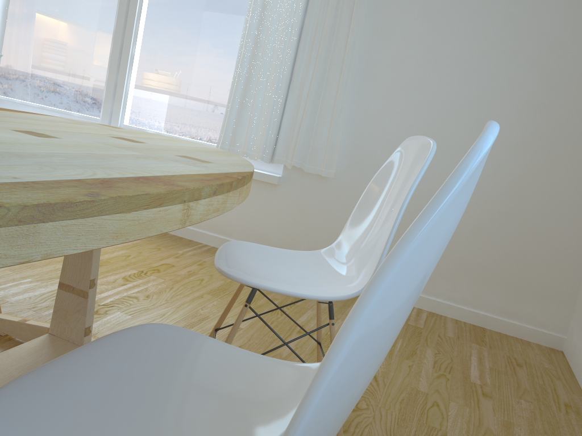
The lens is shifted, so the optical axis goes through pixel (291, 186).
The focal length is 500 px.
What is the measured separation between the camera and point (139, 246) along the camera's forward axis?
115 inches

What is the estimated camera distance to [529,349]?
2516mm

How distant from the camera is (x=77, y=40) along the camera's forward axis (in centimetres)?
365

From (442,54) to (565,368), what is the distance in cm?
168

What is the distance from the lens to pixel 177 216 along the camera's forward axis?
0.79 m

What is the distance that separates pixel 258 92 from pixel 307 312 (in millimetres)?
1316

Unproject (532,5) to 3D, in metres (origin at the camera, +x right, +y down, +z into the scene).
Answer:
(1.24, -0.92, 2.58)

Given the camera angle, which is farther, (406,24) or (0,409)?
(406,24)

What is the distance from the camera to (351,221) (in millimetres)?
1574

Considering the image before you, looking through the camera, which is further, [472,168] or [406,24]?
[406,24]

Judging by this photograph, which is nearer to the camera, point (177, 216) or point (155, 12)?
point (177, 216)

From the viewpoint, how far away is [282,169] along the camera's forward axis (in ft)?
10.3

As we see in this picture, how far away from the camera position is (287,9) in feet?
9.51

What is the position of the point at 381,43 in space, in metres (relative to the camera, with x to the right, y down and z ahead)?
(0.51, -0.80, 2.84)

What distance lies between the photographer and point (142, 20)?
3.46 meters

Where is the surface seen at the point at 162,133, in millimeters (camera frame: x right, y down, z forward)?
(-878, -363, 3432)

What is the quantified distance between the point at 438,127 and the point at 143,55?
2.04 meters

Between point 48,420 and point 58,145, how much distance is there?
0.58 m

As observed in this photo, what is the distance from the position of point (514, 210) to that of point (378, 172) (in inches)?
57.0

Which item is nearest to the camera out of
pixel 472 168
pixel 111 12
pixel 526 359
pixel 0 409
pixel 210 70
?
pixel 472 168

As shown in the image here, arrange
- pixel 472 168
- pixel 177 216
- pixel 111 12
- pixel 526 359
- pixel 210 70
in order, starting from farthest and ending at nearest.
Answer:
pixel 111 12
pixel 210 70
pixel 526 359
pixel 177 216
pixel 472 168

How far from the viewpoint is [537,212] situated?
103 inches

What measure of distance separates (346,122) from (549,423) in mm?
1763
